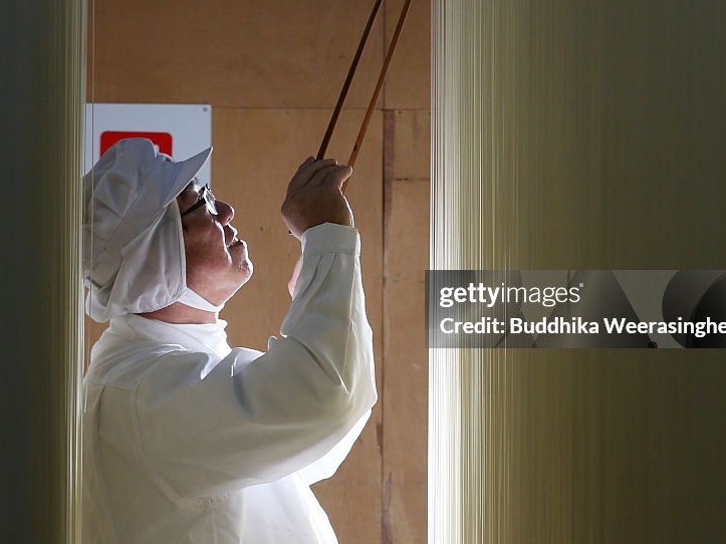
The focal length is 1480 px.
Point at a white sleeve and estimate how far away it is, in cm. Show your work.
Location: (269, 385)
Opposite edges: (166, 483), (361, 295)
Size in the image = √((361 - 166)² + (483 - 295)²) = 271 px
Real size ≈ 37.5 cm
Depth = focal length × real size / size in the image = 1480 × 37.5 / 271 = 204.8 cm
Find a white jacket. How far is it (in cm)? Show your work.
Location: (231, 415)
Opposite edges: (82, 526), (364, 313)
Size in the image = √((364 - 82)² + (526 - 313)²) = 353 px
Real size ≈ 49.8 cm
Depth = focal length × real size / size in the image = 1480 × 49.8 / 353 = 208.8 cm
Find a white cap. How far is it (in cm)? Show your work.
Location: (135, 229)
Opposite edges: (124, 313), (145, 139)
Size in the image = √((145 - 124)² + (313 - 139)²) = 175 px
Real size ≈ 27.1 cm
Depth = focal length × real size / size in the image = 1480 × 27.1 / 175 = 229.2 cm
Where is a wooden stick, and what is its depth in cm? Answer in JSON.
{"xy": [373, 17], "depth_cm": 202.3}
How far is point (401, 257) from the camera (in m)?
3.13
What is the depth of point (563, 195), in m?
1.48
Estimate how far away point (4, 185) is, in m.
1.44
